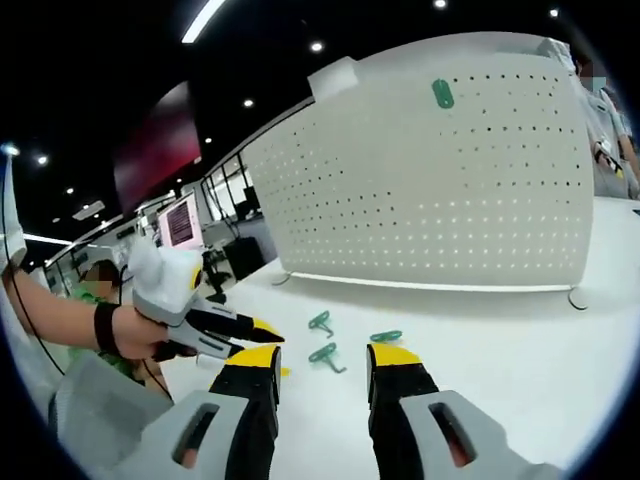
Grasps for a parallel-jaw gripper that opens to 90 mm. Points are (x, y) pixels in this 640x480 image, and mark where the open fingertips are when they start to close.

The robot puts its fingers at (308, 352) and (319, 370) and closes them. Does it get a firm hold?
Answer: Yes

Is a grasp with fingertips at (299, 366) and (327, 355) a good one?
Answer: No

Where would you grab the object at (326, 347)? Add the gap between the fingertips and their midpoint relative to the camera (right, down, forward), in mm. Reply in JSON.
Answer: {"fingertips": [[299, 365], [347, 344]], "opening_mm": 75, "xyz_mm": [1, 154, 275]}

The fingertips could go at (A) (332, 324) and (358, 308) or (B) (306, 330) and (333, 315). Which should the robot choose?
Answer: B

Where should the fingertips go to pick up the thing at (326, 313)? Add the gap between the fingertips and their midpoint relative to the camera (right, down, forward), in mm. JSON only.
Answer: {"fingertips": [[303, 333], [335, 312]], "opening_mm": 70, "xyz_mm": [-6, 130, 351]}

